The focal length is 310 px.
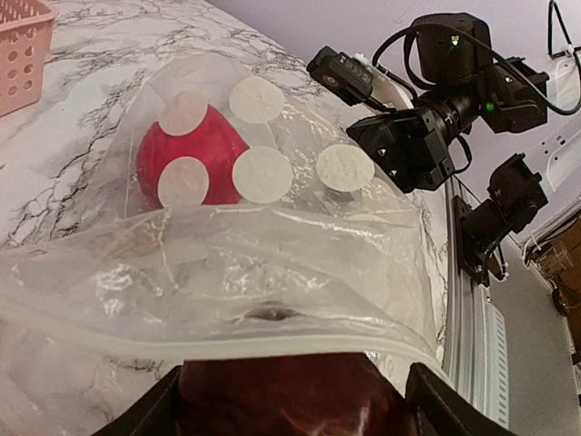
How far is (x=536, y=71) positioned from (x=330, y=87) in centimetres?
23.0

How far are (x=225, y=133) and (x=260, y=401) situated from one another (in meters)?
0.14

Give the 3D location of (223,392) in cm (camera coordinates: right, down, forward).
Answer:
(-1.9, 4.3, 6.9)

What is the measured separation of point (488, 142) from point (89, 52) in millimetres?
714

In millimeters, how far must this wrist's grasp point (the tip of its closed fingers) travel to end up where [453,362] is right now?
239

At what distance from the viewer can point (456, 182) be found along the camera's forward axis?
60.1cm

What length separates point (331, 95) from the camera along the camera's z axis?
1.656ft

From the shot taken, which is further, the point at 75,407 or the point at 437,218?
the point at 437,218

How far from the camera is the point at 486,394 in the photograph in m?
0.25

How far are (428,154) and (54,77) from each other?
352mm

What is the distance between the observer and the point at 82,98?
21.6cm

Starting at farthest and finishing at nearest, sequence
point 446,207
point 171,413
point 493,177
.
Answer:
point 446,207 → point 493,177 → point 171,413

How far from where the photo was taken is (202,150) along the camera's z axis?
0.525ft

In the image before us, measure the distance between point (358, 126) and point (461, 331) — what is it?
0.798 ft

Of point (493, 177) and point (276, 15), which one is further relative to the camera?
point (276, 15)

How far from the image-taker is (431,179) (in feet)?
0.78

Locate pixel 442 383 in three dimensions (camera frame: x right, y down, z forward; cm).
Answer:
(4.3, 4.6, 7.4)

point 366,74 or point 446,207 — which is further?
point 446,207

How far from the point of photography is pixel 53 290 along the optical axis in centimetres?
12.9

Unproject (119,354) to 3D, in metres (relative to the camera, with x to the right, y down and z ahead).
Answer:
(-0.092, 0.068, 0.132)

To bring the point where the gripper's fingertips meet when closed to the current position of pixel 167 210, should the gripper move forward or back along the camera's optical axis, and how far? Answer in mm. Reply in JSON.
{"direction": "forward", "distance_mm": 62}

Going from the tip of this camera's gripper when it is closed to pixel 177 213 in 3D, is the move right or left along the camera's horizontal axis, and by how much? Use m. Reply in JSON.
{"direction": "left", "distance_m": 0.064}

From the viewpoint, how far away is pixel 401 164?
0.25m

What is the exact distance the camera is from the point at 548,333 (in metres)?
0.44

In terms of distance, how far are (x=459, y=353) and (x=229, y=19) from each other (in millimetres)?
691

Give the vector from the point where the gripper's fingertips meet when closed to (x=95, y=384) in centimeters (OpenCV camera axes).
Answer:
(-10.1, 2.7, 2.3)

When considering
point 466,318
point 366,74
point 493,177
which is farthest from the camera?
point 493,177
